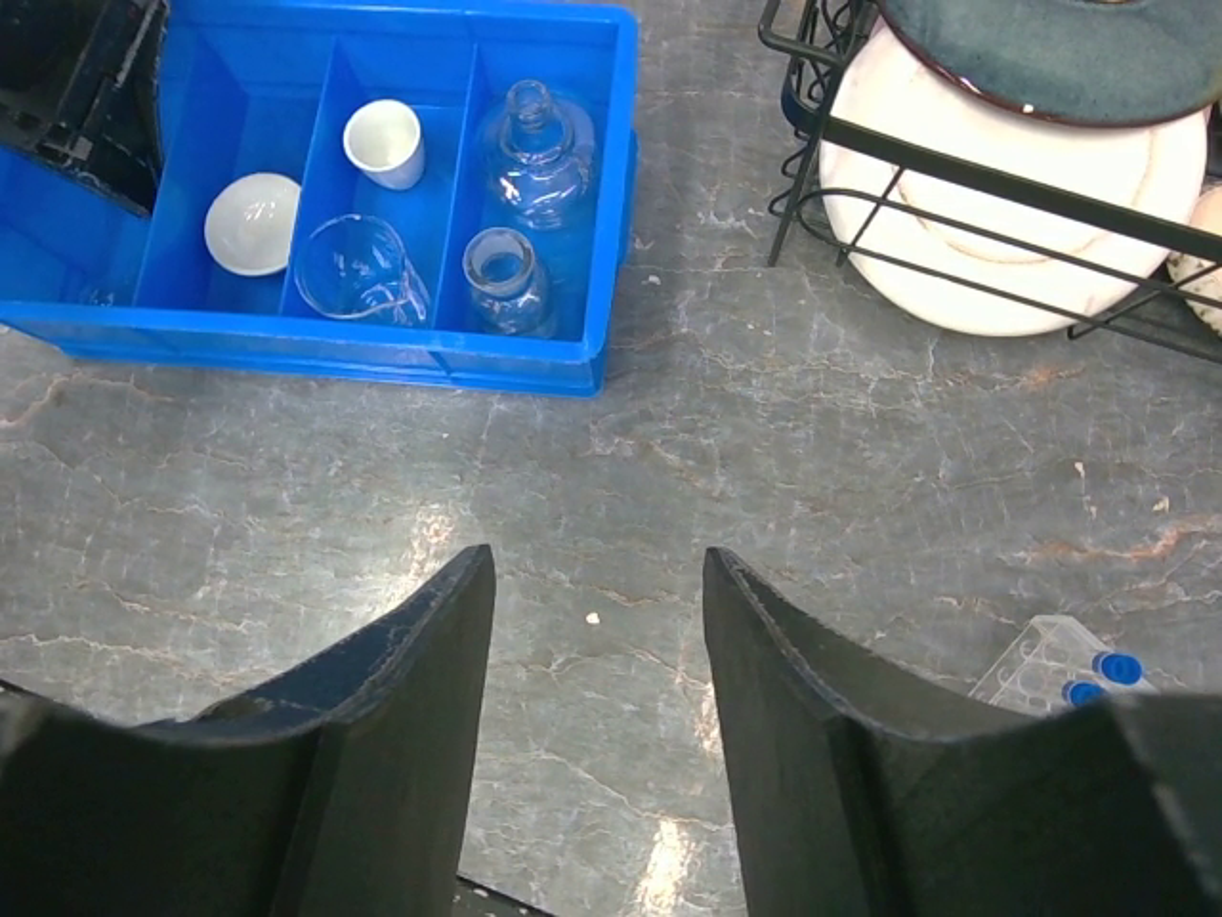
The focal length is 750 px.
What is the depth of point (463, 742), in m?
0.115
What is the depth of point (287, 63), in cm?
45.0
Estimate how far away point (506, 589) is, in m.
0.419
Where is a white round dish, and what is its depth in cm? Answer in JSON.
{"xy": [252, 214], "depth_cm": 44.2}
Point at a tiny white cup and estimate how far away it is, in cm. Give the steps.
Position in the image: (384, 142)
Opposite edges: (384, 100), (384, 186)
Size in pixels = 186 - 100 = 86 px
Real size ~ 5.1 cm
Depth = focal length * real size / size in pixels = 750 * 5.1 / 86 = 44.5 cm
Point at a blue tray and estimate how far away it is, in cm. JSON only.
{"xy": [264, 77], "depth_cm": 46.4}
